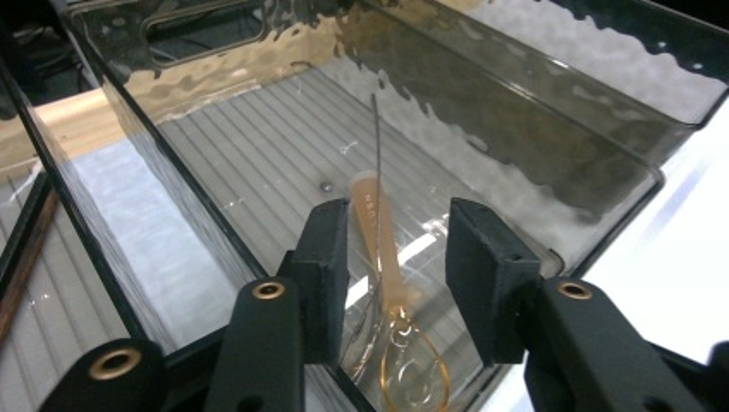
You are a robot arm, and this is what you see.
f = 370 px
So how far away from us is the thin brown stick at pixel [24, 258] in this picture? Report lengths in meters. About 0.180 m from the camera.
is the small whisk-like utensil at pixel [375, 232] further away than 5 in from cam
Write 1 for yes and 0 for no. 1
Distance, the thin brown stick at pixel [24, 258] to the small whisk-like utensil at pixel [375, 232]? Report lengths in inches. Straight line: 6.9 in.
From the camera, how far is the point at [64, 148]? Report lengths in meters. Roughly 0.221 m from the viewpoint.
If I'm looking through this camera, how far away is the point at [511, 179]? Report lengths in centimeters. 21.5 cm from the camera.
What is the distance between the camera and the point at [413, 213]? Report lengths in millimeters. Estimated at 224 mm.
